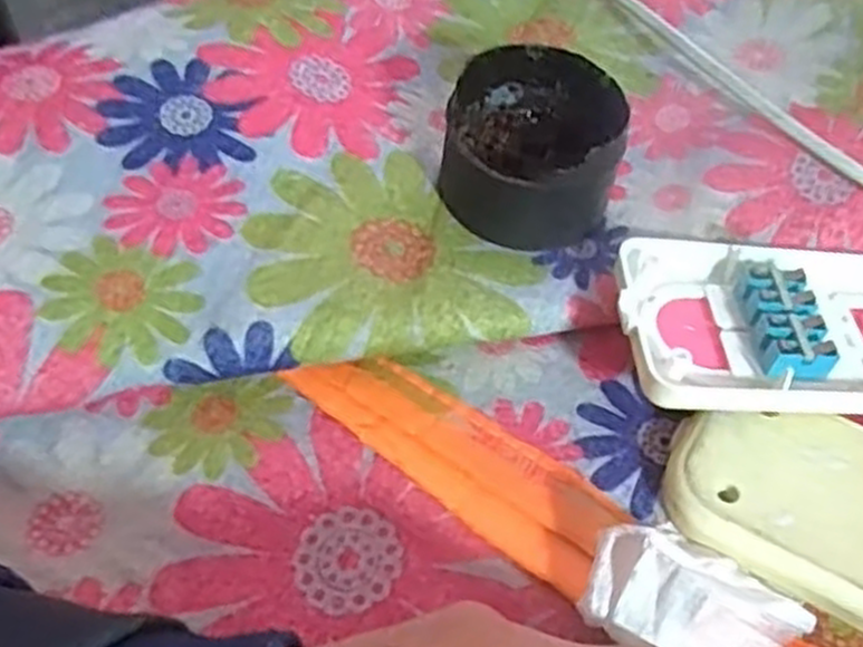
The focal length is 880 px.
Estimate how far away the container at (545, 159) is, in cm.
29.2
